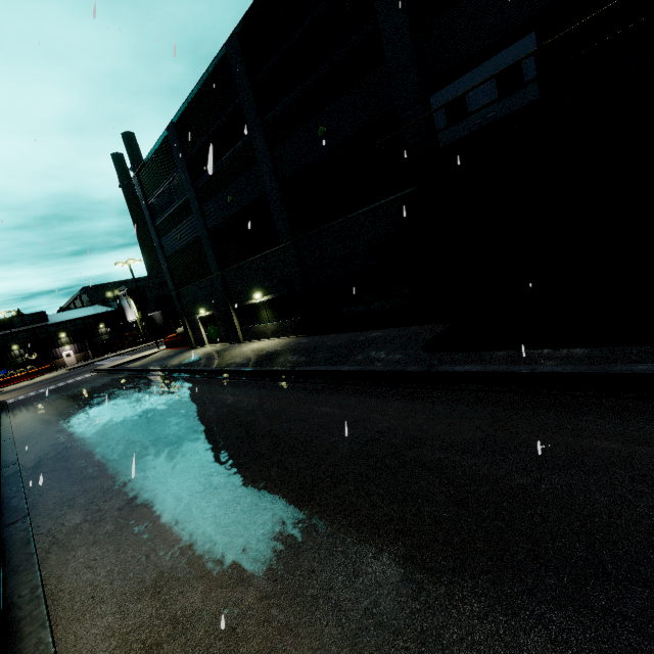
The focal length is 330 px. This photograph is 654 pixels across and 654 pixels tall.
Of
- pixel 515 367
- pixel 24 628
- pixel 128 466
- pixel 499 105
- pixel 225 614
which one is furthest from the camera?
pixel 499 105

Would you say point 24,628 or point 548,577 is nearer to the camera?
point 548,577

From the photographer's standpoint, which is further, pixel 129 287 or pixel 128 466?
pixel 129 287

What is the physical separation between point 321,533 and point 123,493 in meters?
4.58

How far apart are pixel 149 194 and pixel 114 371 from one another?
1511cm

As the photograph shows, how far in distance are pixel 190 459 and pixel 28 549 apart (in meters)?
2.65

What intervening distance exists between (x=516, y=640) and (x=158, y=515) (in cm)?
501

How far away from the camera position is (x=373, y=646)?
2.62 metres

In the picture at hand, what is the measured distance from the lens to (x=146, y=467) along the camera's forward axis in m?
7.16

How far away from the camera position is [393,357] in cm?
1062

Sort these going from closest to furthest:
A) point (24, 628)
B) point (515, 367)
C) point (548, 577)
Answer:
point (548, 577) < point (24, 628) < point (515, 367)

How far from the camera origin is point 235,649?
9.47 ft

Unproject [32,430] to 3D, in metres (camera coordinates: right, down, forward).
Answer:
(-12.61, 4.44, 13.98)

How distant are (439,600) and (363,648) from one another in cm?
75

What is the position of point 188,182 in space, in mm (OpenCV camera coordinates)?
(-9230, -9638, 21797)

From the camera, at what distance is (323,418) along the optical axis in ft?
23.6

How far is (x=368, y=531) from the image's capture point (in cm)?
377

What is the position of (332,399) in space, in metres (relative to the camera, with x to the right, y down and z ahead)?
(0.14, 1.80, 8.19)

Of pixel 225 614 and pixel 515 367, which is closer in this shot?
pixel 225 614

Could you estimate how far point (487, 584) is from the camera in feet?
9.37

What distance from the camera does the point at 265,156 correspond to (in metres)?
16.4

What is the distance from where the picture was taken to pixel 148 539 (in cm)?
472

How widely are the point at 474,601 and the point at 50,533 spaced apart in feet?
21.9
